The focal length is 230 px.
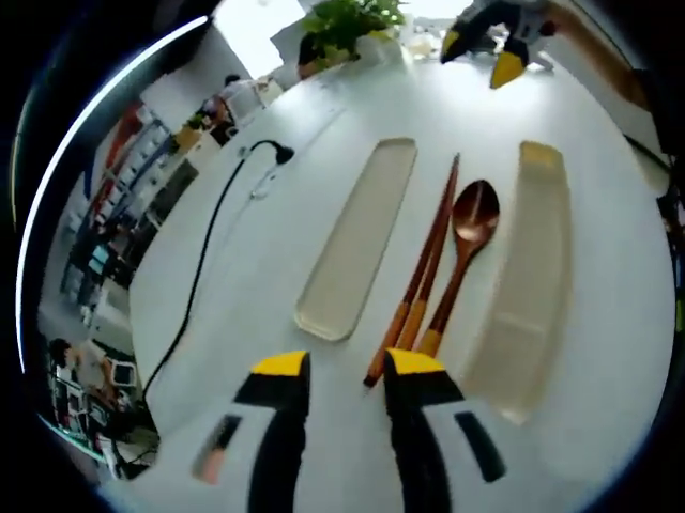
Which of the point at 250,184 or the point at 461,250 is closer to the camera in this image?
the point at 461,250

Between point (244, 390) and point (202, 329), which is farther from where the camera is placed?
point (202, 329)

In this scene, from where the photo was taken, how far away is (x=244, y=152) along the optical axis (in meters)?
0.29

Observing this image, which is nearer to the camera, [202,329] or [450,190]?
[450,190]

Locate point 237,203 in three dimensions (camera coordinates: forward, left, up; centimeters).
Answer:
(35.2, 19.6, 8.8)

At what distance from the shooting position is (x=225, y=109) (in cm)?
196.6

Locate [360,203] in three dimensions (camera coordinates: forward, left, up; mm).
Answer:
(223, -11, 51)

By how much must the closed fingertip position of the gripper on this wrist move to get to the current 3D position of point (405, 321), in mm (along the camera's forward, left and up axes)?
(20, -41, 5)

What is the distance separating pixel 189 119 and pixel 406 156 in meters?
3.19

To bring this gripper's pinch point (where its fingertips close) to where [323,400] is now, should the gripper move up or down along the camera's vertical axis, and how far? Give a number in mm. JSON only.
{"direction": "down", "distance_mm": 56}

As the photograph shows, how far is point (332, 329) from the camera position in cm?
16.5

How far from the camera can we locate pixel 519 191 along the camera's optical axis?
0.15 m

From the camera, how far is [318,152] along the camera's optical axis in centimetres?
32.3

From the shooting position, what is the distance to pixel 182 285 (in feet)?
1.00

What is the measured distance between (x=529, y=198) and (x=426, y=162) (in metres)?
0.12

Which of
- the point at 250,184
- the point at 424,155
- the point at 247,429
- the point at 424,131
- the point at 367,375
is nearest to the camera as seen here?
the point at 247,429

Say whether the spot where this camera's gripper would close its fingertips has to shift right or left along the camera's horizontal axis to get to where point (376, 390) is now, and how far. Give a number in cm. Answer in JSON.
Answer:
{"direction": "right", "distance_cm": 2.1}

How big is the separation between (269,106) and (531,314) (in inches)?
42.66

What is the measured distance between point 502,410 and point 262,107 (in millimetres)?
3013

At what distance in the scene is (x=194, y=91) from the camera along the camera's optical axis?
2894 mm

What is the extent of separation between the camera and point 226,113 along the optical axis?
2009 millimetres

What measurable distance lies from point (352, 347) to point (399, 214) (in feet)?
0.40

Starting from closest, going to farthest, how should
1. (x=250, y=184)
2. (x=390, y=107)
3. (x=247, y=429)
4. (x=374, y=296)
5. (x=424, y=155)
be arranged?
(x=247, y=429), (x=374, y=296), (x=424, y=155), (x=390, y=107), (x=250, y=184)

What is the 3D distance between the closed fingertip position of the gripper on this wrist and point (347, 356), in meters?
0.04

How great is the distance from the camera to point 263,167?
0.38m

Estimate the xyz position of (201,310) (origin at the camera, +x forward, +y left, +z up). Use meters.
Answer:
(0.247, 0.197, -0.076)

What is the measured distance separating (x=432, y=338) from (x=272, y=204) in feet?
0.85
